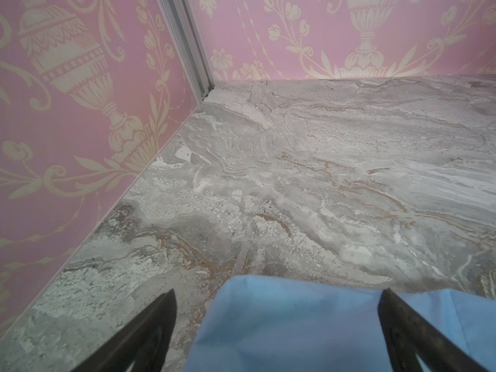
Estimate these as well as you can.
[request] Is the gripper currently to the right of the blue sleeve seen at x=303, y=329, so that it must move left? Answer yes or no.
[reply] no
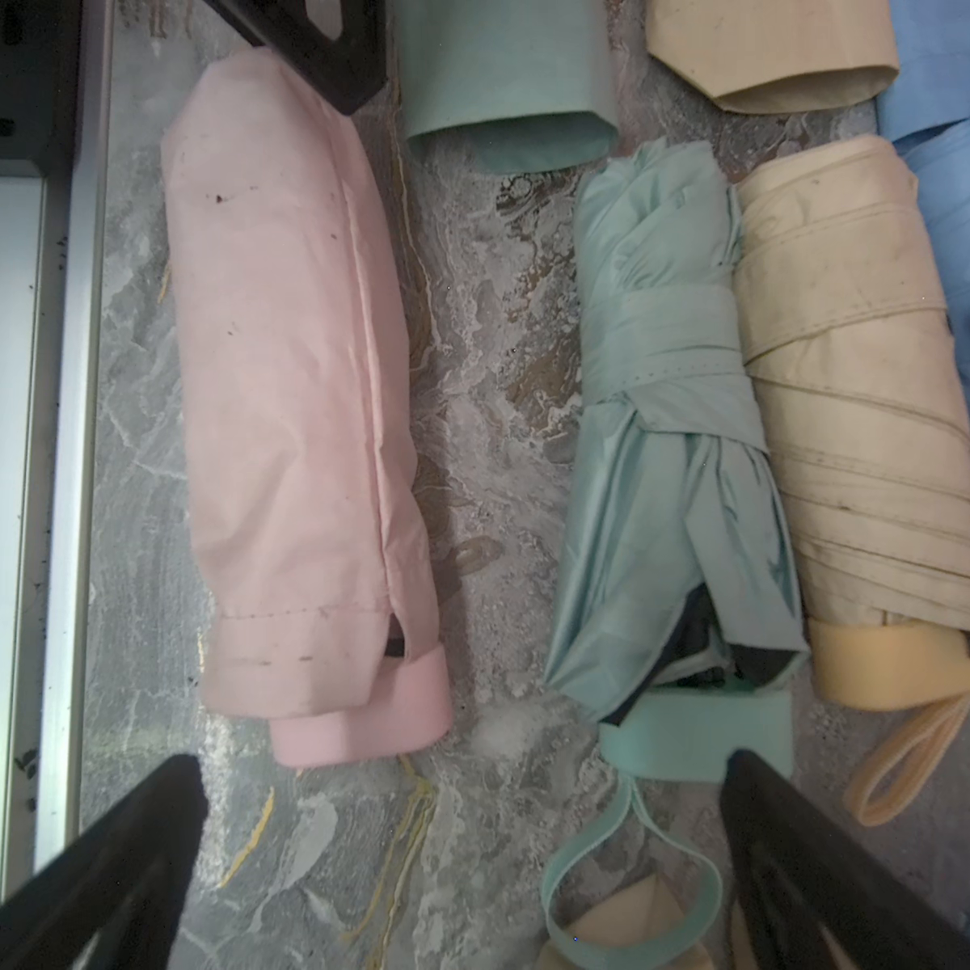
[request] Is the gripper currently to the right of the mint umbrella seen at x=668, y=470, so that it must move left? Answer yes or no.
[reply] no
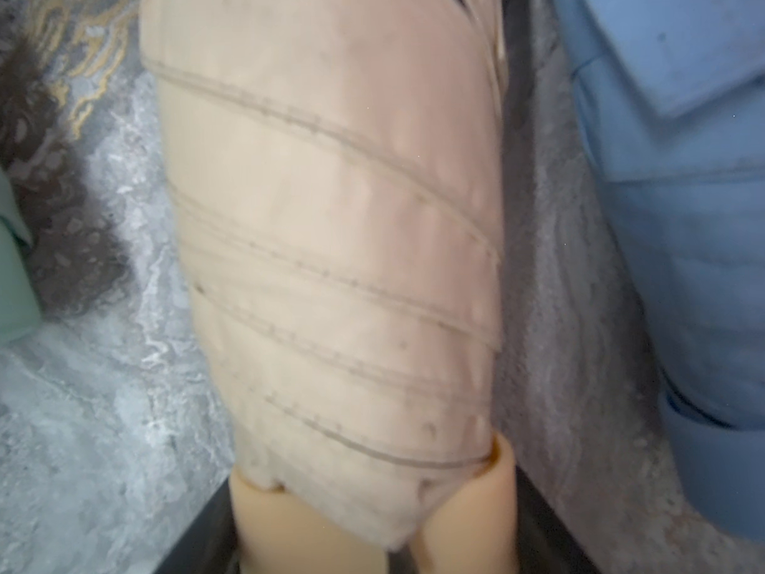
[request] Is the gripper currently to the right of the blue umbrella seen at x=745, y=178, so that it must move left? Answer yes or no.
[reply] no
